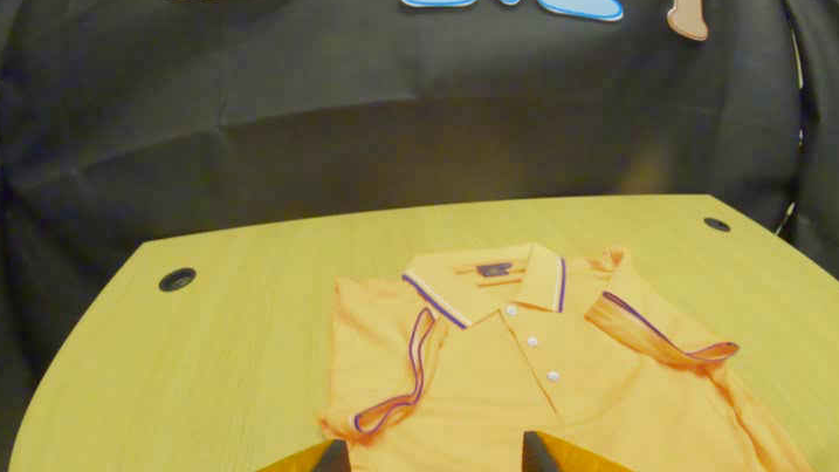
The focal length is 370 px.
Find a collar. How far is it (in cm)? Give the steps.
Position in the image: (437, 269)
Opposite edges: (421, 293), (565, 279)
Apparent size = √((565 - 421)² + (293 - 279)²) = 145 px
Physical size ≈ 15.7 cm
Depth = focal length · physical size / apparent size = 370 · 15.7 / 145 = 40.1 cm
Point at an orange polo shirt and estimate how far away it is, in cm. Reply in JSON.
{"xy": [520, 337], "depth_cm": 32.6}
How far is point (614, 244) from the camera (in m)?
0.48
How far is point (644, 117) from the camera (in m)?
0.54
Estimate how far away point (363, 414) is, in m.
0.24
